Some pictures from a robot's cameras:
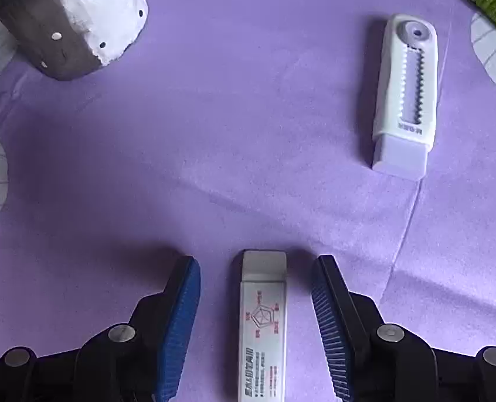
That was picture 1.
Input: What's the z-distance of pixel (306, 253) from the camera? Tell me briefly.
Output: I'd say 5.0 inches.
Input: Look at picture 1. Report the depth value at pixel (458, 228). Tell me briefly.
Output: 5.0 inches.
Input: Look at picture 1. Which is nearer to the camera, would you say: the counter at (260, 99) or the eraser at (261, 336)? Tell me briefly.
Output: Closer: the eraser
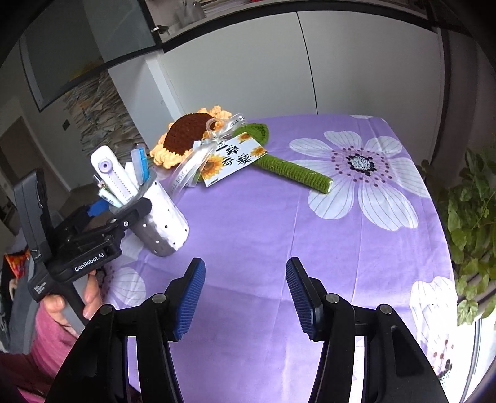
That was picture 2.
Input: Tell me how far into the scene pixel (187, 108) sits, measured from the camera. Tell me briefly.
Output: It's about 26.5 inches away.
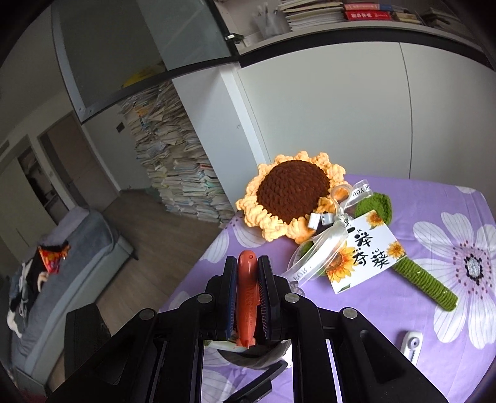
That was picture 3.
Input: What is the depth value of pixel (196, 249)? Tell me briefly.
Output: Roughly 45.9 inches from the viewpoint.
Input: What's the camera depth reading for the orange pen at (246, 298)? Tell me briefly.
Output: 4.4 inches, roughly.
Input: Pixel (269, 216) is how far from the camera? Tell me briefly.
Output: Close to 12.2 inches.
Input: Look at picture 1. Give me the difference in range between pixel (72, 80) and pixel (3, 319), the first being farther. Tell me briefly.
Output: 1.0 inches.
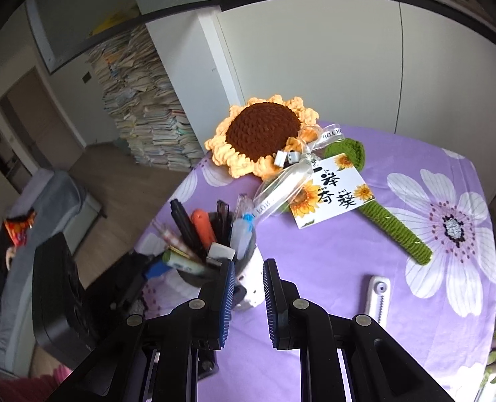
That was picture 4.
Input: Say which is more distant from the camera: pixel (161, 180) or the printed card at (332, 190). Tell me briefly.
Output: I think pixel (161, 180).
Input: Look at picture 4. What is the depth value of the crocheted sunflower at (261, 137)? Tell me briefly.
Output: Looks like 12.1 inches.
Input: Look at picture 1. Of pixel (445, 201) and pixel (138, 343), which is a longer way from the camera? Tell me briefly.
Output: I'd go with pixel (445, 201).
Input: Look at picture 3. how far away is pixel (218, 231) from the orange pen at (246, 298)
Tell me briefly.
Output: Close to 44.4 inches.
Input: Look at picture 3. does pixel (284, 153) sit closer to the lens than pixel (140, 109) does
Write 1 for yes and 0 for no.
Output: 1
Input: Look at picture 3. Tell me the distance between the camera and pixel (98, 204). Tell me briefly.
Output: Approximately 108.5 inches.
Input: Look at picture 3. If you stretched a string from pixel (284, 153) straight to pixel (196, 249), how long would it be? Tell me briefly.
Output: Approximately 32.0 inches.
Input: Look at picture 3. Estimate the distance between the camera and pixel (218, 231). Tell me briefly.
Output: 48.2 inches.
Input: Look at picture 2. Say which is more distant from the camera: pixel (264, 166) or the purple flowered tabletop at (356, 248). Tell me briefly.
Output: Farther: pixel (264, 166)
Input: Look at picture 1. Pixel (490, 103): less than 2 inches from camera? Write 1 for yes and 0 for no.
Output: 0
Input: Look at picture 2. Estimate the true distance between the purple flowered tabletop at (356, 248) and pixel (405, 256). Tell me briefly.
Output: Looks like 2.4 inches.
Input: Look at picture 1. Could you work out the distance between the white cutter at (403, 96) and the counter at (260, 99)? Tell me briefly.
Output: Straight line: 2.3 inches.
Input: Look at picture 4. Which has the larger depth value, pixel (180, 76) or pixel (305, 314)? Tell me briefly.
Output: Pixel (180, 76) is further away.
